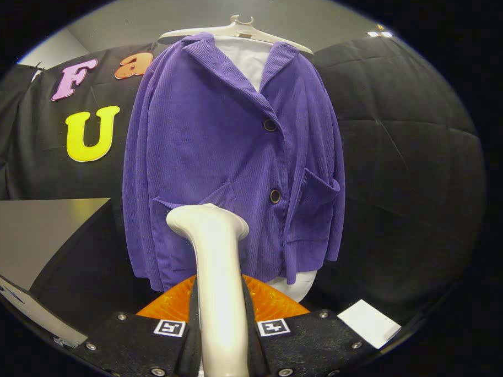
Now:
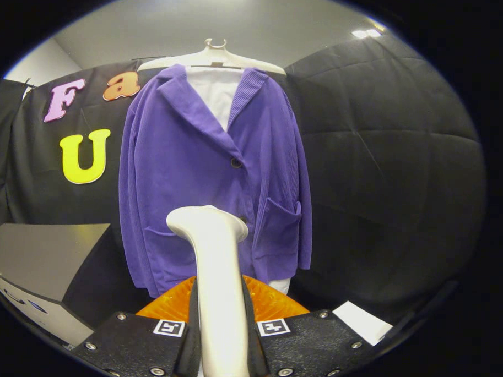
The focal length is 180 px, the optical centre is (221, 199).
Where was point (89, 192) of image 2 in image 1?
[92, 170]
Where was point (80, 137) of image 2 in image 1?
[87, 114]
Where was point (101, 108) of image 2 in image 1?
[111, 86]
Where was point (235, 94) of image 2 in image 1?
[267, 61]
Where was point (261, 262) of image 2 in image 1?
[292, 248]
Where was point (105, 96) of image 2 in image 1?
[117, 75]
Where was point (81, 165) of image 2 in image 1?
[86, 143]
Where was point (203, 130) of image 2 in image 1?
[234, 85]
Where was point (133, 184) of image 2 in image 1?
[143, 144]
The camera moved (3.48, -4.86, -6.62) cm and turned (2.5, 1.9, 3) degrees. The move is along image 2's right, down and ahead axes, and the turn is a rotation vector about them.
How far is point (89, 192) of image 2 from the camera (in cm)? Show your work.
In image 1: (92, 170)
Lens distortion: too large to triangulate
Depth by eye ~ 78.0 cm
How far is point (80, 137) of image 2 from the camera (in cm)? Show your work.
In image 1: (87, 114)
Lens distortion: too large to triangulate
Depth by eye ~ 71.2 cm
